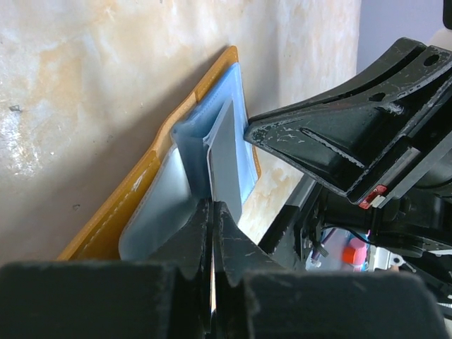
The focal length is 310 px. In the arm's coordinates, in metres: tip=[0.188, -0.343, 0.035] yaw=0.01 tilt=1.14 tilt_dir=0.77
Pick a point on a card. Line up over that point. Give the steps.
Card: at (227, 159)
Where the gripper would land: (175, 201)
Error right in the picture ≈ 0.022 m
Error up in the picture ≈ 0.021 m
Picture right, in the arm's axes = (cos(yaw), sin(yaw)) = (cos(0.01), sin(0.01)) = (1.000, 0.010)
Picture up, in the arm's axes = (-sin(yaw), cos(yaw)) = (-0.010, 1.000)
Move = error right * picture right + error up * picture up = 0.022 * (1.000, 0.010) + 0.021 * (-0.010, 1.000) = (0.022, 0.021) m
Goal = tip + move = (0.188, -0.343) + (0.022, 0.021) = (0.210, -0.322) m
Length of the move = sqrt(0.022^2 + 0.021^2) = 0.030 m
Lined up to begin with (within 0.02 m)? 0.030 >= 0.02, so no
